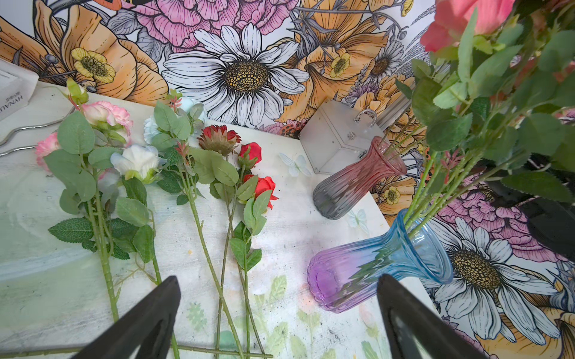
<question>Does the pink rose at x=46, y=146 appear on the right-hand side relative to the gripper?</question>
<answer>No</answer>
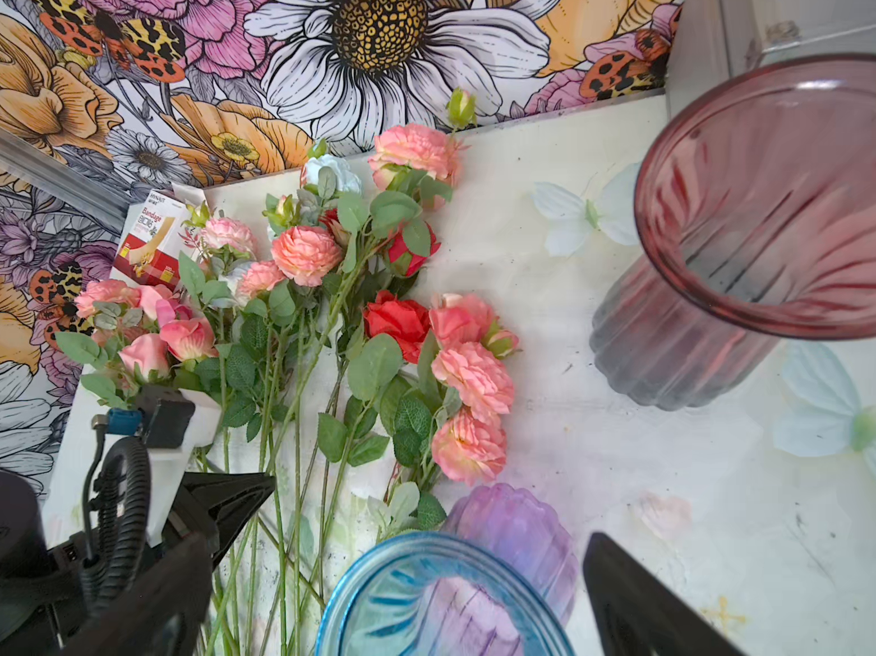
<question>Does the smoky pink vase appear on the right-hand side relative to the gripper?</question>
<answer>Yes</answer>
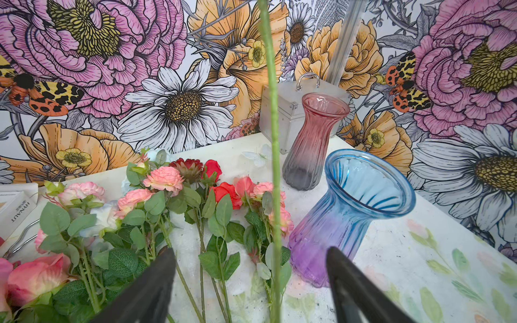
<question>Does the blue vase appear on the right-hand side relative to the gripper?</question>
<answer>Yes</answer>
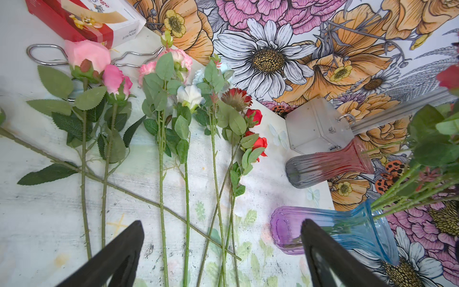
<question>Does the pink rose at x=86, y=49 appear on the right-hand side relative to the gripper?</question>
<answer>No</answer>
